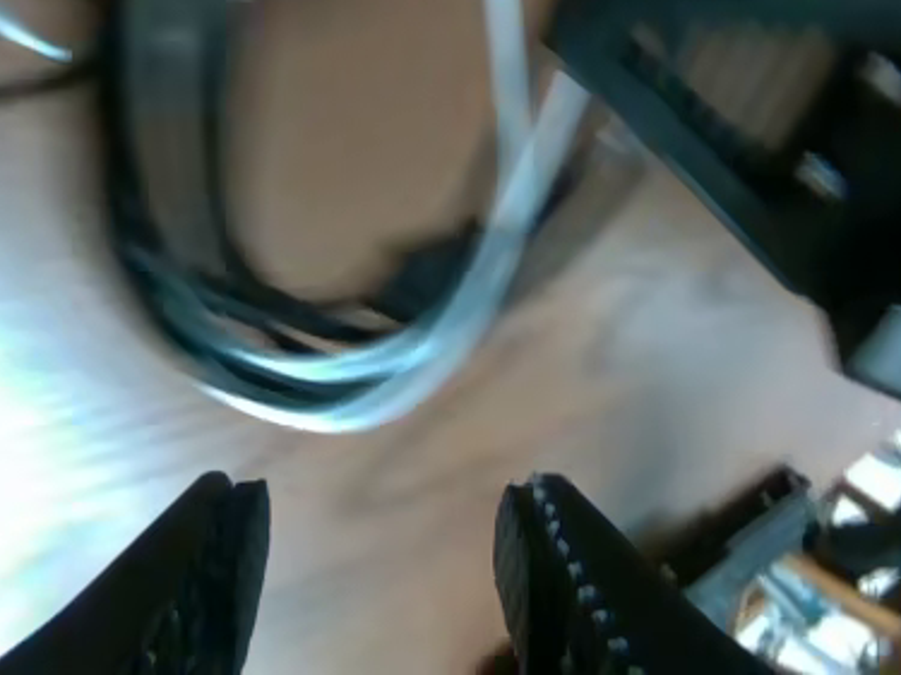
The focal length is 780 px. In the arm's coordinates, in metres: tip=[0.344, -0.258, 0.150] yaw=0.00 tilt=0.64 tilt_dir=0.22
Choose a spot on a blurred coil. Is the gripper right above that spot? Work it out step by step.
Blurred coil: at (311, 361)
Going straight down, the gripper lands at: (46, 213)
Offset right in the image ≈ 0.084 m
Offset up in the image ≈ -0.071 m
Image right, in the arm's axes = (cos(yaw), sin(yaw)) = (cos(0.00), sin(0.00)) = (1.000, 0.000)
Image up, in the arm's axes = (-sin(yaw), cos(yaw)) = (0.000, 1.000)
Move = offset right · image right + offset up · image up = 0.084 · (1.000, 0.000) + (-0.071) · (0.000, 1.000) = (0.084, -0.071) m
Goal = tip + move = (0.344, -0.258) + (0.084, -0.071) = (0.428, -0.329) m
Length of the move = √(0.084² + (-0.071)²) = 0.110 m
Lined up (within 0.02 m)? 0.110 ≥ 0.02, so no
